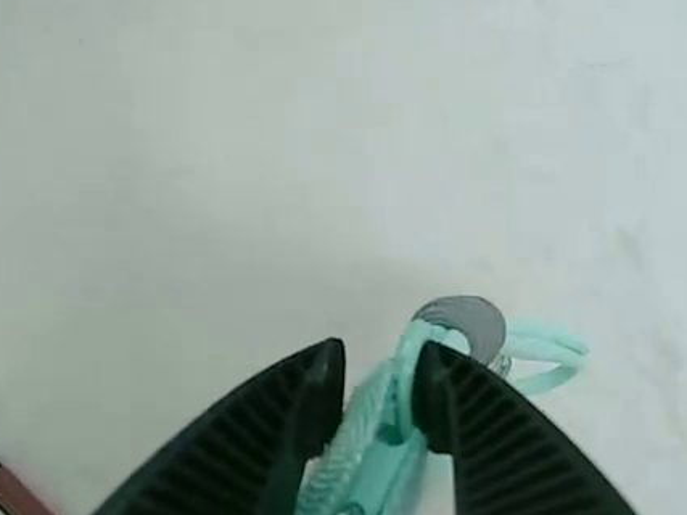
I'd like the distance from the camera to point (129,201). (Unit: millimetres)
338

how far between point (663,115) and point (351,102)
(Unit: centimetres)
12.8

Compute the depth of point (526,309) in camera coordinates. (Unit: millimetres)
286

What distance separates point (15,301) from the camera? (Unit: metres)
0.349

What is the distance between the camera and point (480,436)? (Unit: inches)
4.1

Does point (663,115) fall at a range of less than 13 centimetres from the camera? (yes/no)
no

